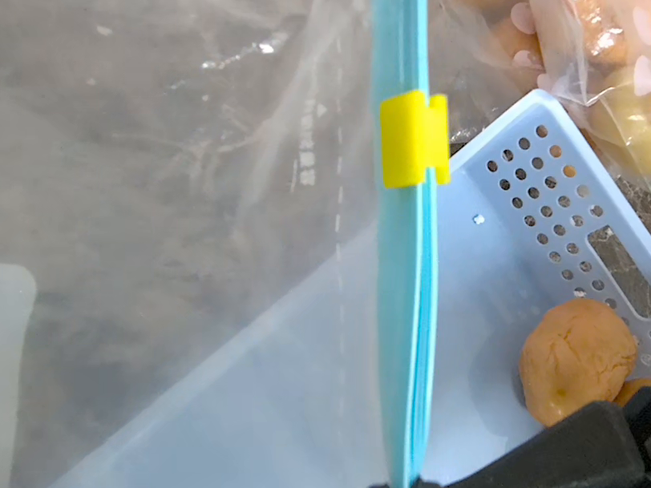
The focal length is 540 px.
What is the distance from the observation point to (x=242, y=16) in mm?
335

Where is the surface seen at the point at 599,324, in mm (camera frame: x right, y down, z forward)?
(172, 47, 320)

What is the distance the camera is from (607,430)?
13.7cm

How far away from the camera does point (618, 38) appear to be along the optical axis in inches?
11.60

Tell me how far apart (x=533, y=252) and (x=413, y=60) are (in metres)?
0.313

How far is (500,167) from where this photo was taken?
358 millimetres

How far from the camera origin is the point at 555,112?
1.045ft

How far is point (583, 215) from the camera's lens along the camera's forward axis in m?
0.335

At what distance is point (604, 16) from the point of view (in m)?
0.294

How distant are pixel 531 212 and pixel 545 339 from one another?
0.289ft

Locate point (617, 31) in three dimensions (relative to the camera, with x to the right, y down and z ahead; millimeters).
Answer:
(176, -120, 295)

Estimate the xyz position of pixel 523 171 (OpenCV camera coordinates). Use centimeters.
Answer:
(13.7, -4.7, 35.4)

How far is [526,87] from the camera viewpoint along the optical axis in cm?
36.0

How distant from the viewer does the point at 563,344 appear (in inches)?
12.09
